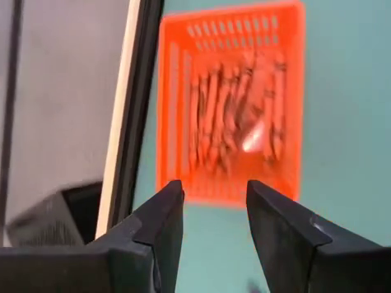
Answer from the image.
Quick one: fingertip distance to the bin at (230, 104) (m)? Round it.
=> The bin at (230, 104) is 0.17 m away.
